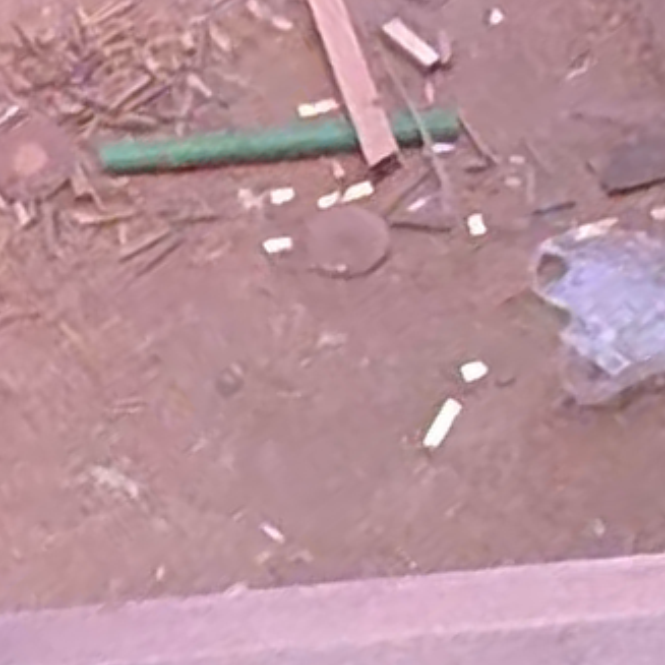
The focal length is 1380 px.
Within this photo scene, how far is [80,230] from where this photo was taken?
1.538 metres

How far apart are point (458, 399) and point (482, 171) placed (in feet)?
0.922

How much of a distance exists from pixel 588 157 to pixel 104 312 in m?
0.581

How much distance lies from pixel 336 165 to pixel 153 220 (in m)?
0.219

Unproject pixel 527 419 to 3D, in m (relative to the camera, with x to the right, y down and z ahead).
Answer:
(0.206, 0.093, 1.460)

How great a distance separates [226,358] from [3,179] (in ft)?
1.120

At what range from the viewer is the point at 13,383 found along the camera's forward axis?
1456 millimetres

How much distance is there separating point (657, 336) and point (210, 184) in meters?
0.523

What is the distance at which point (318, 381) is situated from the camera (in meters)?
1.482

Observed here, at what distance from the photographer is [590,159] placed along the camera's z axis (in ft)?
5.346

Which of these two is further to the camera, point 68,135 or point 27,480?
point 68,135

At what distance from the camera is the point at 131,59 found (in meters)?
1.659

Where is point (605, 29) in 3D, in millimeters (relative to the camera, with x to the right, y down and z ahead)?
(326, -360, 1715)

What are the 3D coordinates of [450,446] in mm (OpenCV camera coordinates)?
(124, 120, 1451)

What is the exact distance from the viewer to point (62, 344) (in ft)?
4.865

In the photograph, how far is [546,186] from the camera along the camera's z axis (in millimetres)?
1588

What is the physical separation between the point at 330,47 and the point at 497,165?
0.826 feet

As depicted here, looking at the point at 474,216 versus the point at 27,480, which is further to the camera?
the point at 474,216

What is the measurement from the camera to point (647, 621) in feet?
1.084

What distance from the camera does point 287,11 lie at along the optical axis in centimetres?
170.3
